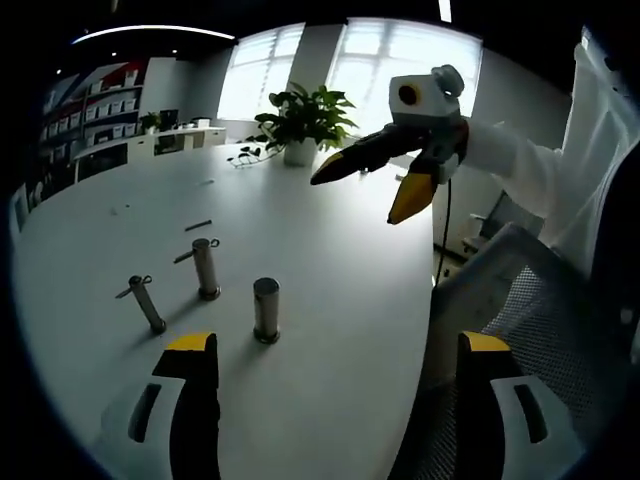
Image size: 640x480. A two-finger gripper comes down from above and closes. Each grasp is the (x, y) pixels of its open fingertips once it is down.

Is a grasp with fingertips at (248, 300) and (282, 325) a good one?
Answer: Yes

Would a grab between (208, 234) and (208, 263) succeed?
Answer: No

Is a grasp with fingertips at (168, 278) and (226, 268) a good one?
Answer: Yes

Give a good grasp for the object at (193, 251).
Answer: [[181, 285], [215, 256]]

